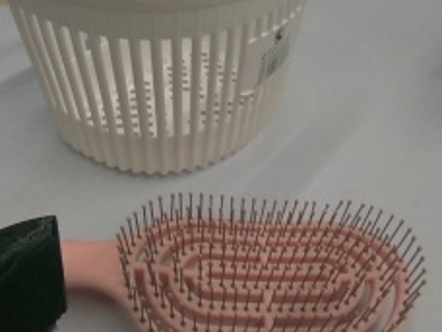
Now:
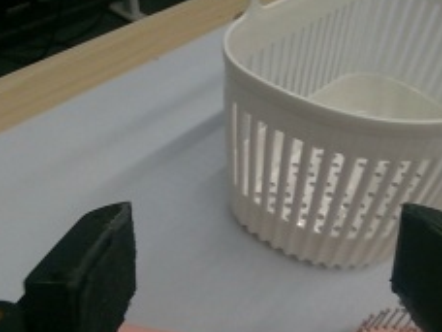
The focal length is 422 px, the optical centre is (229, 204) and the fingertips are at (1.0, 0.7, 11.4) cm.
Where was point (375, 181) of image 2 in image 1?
[163, 65]
